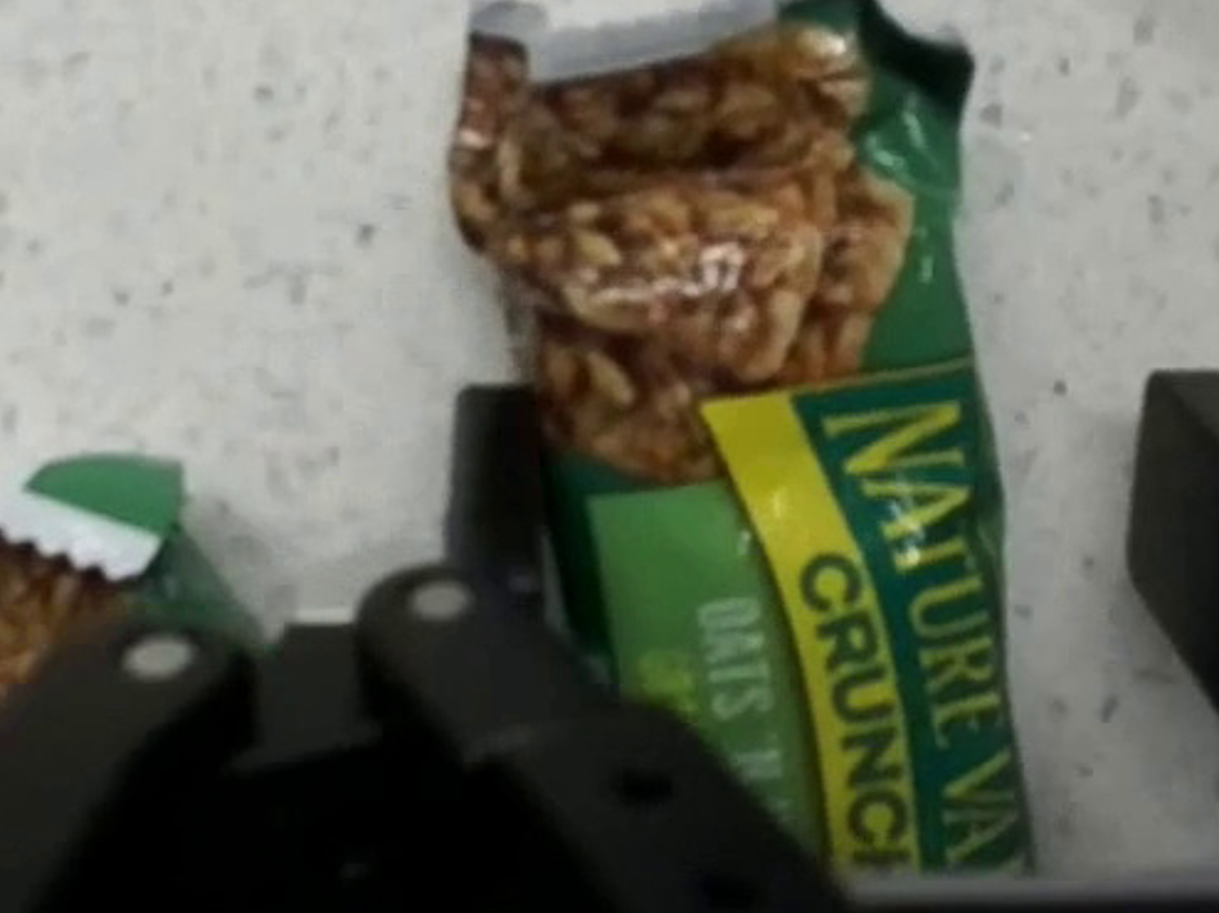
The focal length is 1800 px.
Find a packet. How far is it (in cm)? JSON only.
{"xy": [704, 156], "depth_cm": 15.9}
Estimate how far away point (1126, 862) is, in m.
0.185
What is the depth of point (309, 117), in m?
0.175
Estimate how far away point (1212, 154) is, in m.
0.178
